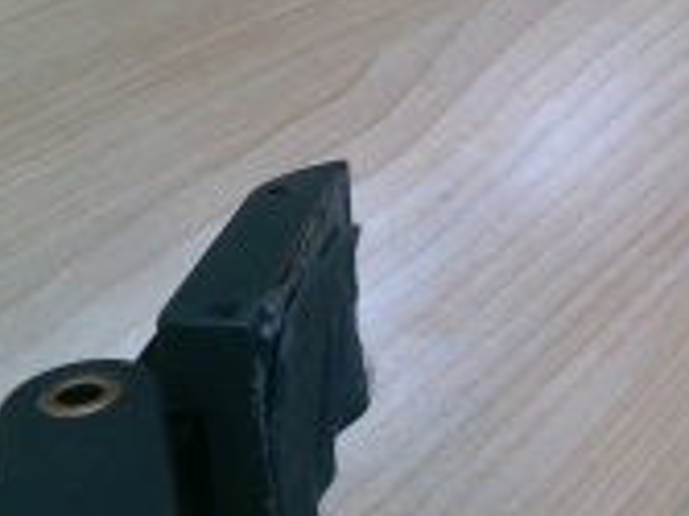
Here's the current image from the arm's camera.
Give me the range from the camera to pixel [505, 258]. Pixel [505, 258] sits about 0.177 m away.
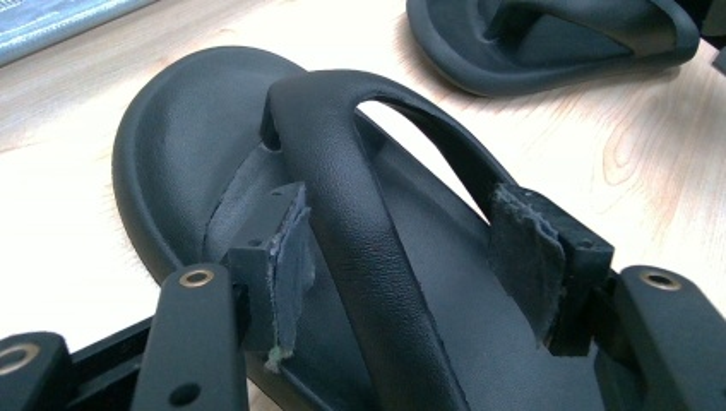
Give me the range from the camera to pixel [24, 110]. Pixel [24, 110] sits about 0.156 m away.
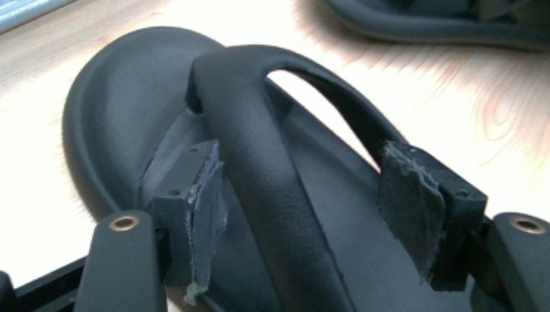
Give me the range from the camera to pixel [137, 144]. Pixel [137, 144] sits about 0.151 m away.
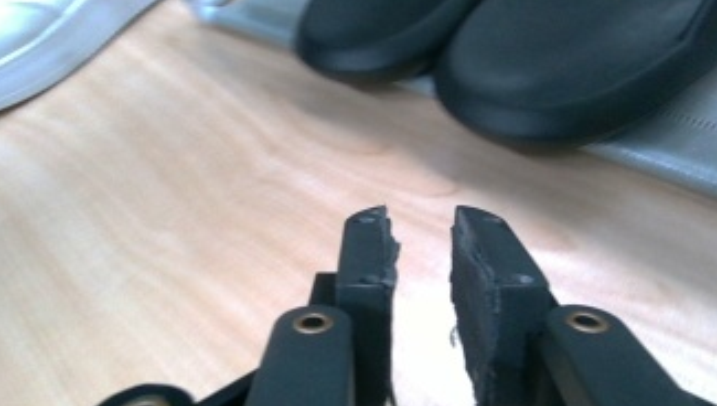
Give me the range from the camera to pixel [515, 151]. Pixel [515, 151] sits about 0.200 m away.
